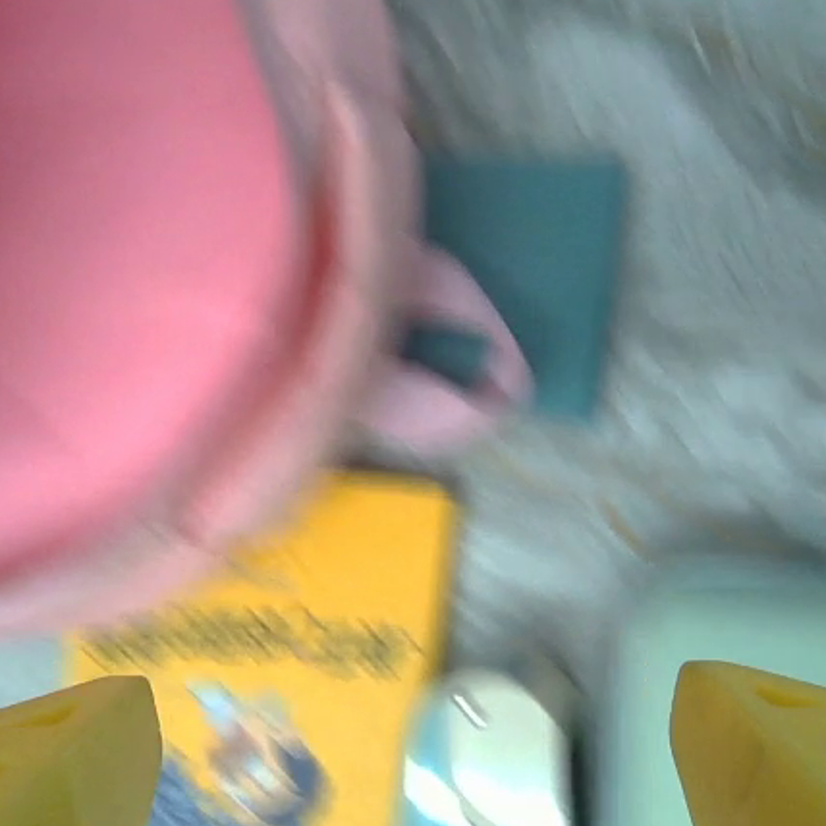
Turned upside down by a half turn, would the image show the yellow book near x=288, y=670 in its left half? no
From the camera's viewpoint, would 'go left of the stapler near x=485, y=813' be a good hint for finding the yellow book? yes
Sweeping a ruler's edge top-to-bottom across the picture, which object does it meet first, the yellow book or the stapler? the yellow book
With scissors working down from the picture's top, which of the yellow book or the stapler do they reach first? the yellow book
